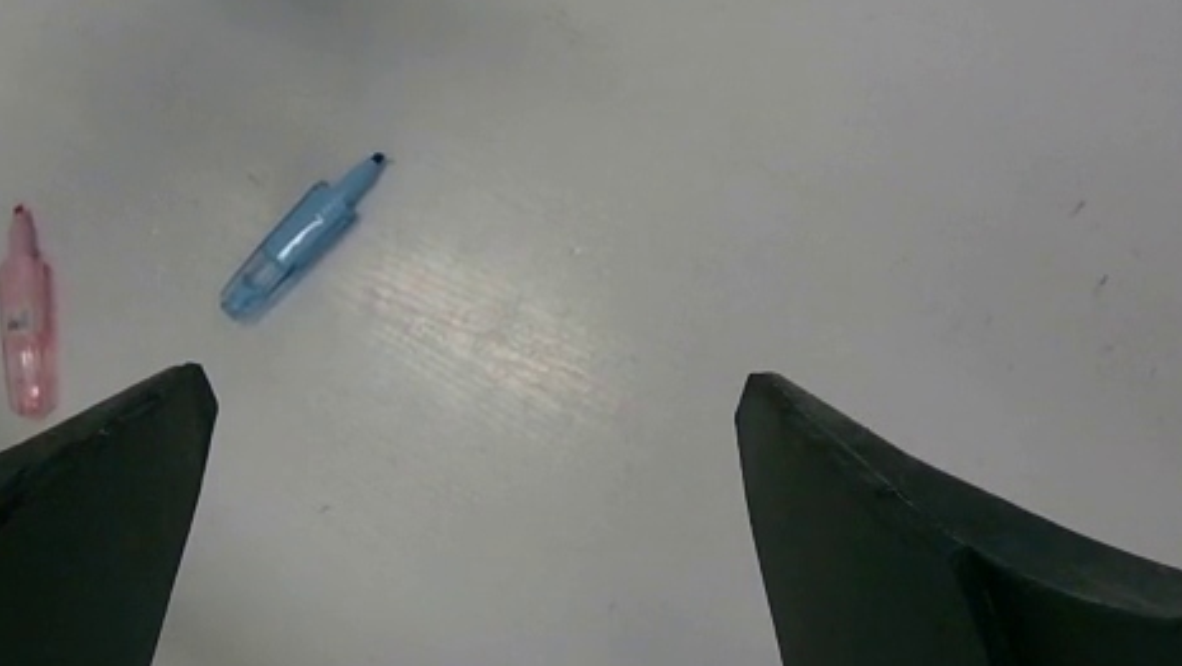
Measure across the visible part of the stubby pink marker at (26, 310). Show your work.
Real size ≈ 11.6 cm
Endpoints: (19, 206), (33, 414)
Apparent size = √((33 − 19)² + (414 − 206)²) = 208 px
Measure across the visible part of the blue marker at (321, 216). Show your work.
Real size ≈ 11.4 cm
Endpoints: (226, 312), (382, 156)
Apparent size = √((382 − 226)² + (312 − 156)²) = 221 px
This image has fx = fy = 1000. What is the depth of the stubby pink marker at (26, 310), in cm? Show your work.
Distance from the camera = focal length × real size / apparent size = 1000 × 11.6 / 208 = 55.8 cm
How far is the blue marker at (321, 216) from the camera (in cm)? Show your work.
Distance from the camera = focal length × real size / apparent size = 1000 × 11.4 / 221 = 51.6 cm
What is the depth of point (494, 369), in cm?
49.0
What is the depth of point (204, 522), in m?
0.498
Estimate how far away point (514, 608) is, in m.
0.463
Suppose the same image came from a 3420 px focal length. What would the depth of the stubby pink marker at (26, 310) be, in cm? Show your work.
Distance from the camera = focal length × real size / apparent size = 3420 × 11.6 / 208 = 190.7 cm
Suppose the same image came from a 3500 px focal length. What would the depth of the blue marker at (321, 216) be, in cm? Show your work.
Distance from the camera = focal length × real size / apparent size = 3500 × 11.4 / 221 = 180.5 cm
